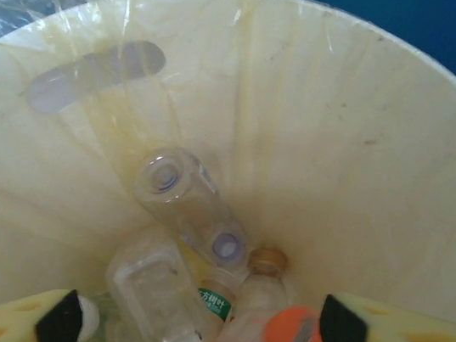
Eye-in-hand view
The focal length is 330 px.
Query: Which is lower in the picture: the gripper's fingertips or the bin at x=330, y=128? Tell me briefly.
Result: In the picture, the gripper's fingertips appear lower than the bin at x=330, y=128.
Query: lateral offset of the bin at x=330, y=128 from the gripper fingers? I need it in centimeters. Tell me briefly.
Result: Estimate: 8.4 cm right.
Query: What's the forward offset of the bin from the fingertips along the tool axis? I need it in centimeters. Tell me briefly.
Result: 14.1 cm forward.
